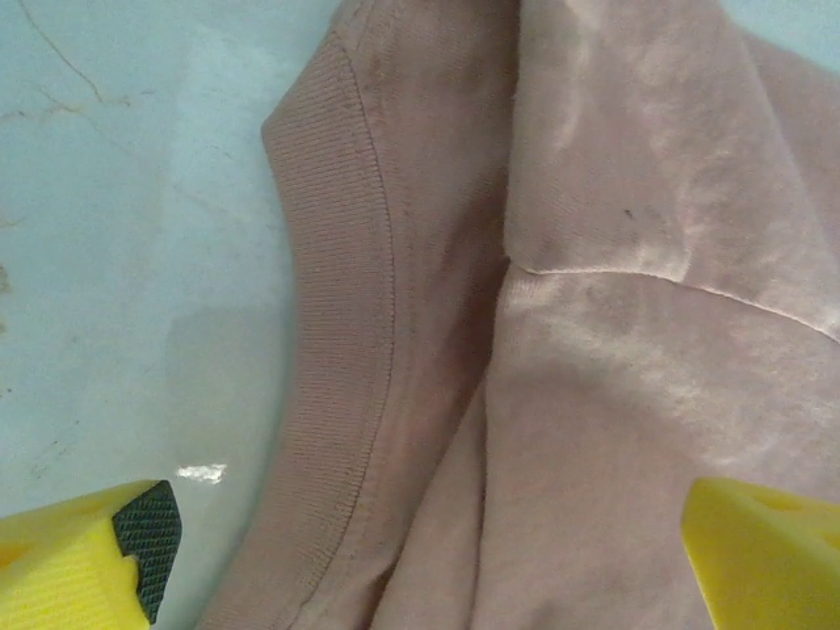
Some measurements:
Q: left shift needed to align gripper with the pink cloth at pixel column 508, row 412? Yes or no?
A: No
